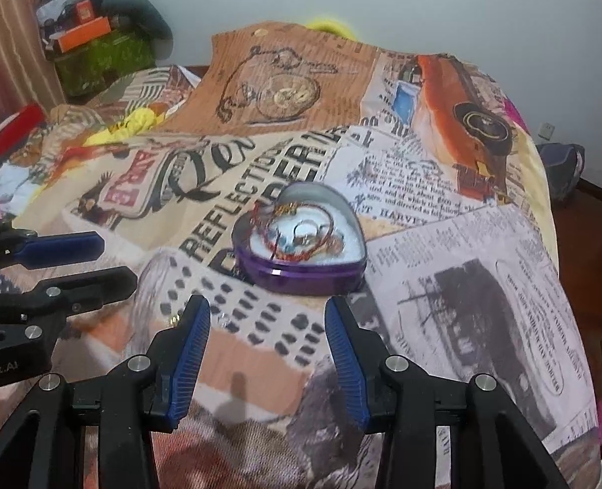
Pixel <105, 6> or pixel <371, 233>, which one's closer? pixel <371, 233>
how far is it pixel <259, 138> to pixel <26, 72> 68.6 in
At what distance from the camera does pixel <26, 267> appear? 4.7 in
